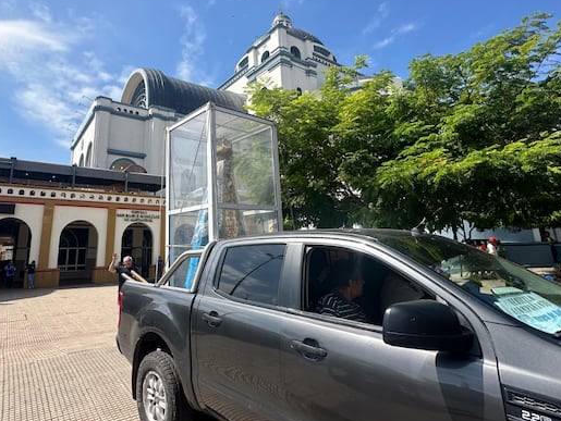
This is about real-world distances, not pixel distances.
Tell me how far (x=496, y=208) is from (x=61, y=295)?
16909mm

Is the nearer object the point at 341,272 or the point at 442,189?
the point at 341,272

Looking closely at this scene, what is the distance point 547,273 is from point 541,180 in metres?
15.7

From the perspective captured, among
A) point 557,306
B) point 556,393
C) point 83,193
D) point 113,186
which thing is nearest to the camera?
point 556,393

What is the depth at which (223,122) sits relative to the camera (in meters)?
8.38

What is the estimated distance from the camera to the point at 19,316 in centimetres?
1077

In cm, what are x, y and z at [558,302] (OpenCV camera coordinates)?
(155, 50, 236)

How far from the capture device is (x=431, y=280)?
208cm

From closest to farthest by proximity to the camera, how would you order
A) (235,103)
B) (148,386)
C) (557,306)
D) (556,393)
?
1. (556,393)
2. (557,306)
3. (148,386)
4. (235,103)

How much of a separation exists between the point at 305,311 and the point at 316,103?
8846 millimetres

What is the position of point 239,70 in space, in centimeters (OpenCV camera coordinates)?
(-603, -2017, 5034)

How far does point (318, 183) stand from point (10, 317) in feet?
33.0

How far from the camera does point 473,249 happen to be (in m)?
2.96

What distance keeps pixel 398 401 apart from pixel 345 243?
3.04 ft

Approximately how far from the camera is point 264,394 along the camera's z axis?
2488mm

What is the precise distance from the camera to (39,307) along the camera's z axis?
1258 centimetres

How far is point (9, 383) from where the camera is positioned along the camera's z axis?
485cm

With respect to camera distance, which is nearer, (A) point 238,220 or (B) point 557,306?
(B) point 557,306

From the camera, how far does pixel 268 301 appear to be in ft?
8.81

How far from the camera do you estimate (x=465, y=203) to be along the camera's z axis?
8.77m

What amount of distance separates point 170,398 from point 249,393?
1029mm

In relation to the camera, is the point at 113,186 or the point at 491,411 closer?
the point at 491,411

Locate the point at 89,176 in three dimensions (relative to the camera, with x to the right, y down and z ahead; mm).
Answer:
(-15184, -2707, 27347)
